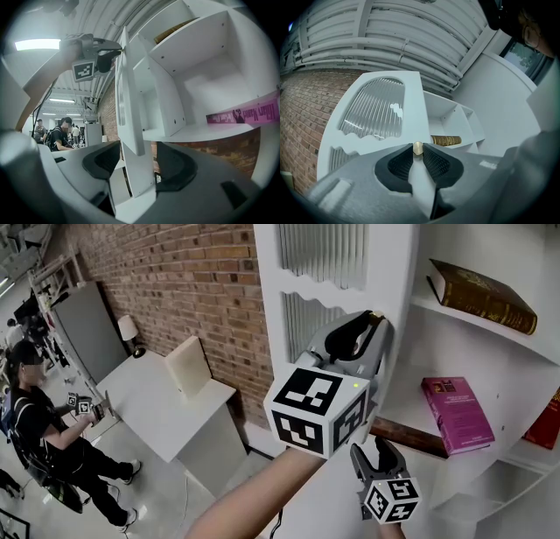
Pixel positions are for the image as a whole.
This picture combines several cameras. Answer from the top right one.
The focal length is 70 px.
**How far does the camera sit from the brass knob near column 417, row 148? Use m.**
Roughly 0.109 m from the viewpoint.

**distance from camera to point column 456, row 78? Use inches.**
About 41.5 in.

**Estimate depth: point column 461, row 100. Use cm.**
I'd estimate 112.4 cm.

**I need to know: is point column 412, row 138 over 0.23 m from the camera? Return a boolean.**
false

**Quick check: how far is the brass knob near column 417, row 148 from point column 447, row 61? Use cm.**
About 151.3 cm apart.

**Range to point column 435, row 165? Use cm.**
7.1 cm or so.

